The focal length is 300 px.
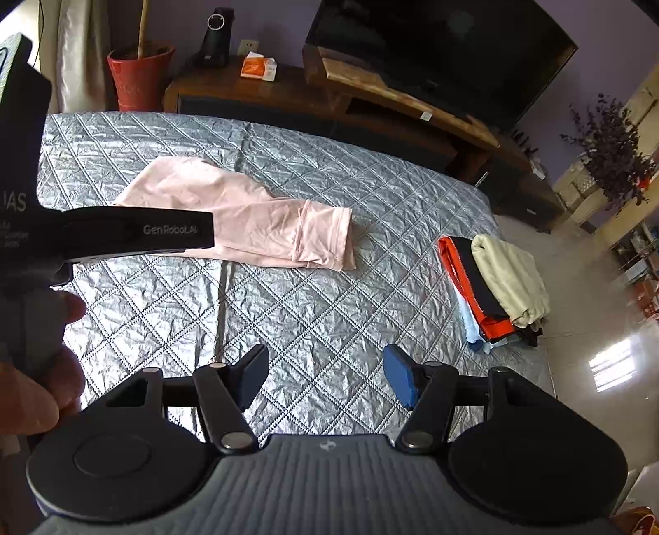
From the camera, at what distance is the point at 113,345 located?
11.37 inches

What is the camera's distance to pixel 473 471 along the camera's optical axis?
43mm

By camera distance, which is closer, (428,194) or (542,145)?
(428,194)

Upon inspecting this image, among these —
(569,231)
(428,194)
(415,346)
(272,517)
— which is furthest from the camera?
(569,231)

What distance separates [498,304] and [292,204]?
36.1 centimetres

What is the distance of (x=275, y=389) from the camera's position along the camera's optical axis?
338 mm

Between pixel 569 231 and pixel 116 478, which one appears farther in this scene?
pixel 569 231

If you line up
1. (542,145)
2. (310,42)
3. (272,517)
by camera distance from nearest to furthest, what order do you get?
(272,517) → (310,42) → (542,145)

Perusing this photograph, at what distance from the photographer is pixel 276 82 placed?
3.278ft

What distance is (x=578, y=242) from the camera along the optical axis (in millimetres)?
2258

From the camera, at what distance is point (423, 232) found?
0.583 m

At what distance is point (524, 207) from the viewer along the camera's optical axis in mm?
1572

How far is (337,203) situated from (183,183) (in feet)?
0.872

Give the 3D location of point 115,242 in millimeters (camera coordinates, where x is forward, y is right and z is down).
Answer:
(117, -99, -17)

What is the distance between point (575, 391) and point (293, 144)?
1.821m

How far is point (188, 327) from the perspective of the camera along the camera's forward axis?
33.8 cm

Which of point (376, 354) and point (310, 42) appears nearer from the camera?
point (376, 354)

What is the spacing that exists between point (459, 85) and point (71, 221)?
1.417 meters

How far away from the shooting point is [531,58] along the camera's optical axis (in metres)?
0.857

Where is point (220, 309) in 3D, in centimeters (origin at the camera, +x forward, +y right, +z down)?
(36.4, -13.3, 3.9)

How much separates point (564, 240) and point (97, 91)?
3223 millimetres

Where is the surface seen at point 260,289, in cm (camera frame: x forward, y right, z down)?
(39.9, -8.9, 1.5)

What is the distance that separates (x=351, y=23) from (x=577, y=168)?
6.499 ft
